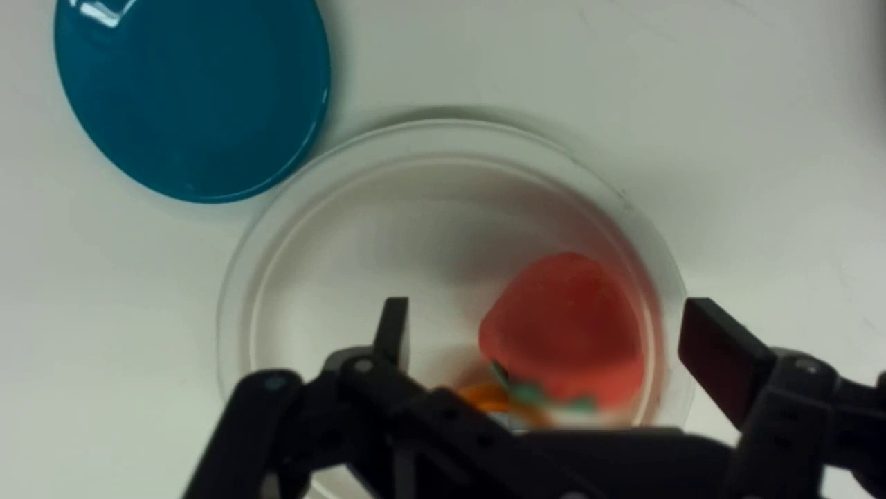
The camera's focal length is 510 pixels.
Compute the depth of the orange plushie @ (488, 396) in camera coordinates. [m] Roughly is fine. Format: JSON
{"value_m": 0.20}
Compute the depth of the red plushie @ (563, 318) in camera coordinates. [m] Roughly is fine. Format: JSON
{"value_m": 0.16}
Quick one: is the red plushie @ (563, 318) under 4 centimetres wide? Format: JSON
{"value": false}
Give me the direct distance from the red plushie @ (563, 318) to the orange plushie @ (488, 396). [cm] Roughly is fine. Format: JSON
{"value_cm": 5}
